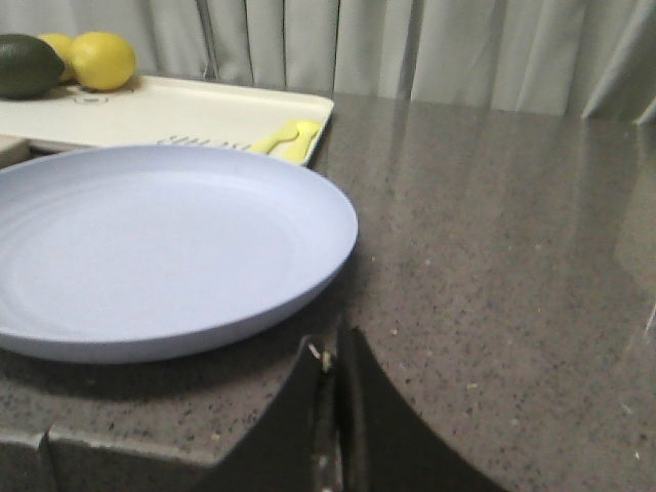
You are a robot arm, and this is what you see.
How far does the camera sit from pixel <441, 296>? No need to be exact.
285 millimetres
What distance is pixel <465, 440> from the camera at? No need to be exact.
198 millimetres
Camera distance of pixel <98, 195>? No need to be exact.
347 millimetres
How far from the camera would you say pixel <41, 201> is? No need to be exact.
322 millimetres
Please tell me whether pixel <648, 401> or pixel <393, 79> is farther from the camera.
pixel <393, 79>
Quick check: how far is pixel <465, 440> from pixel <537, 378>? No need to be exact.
56 millimetres
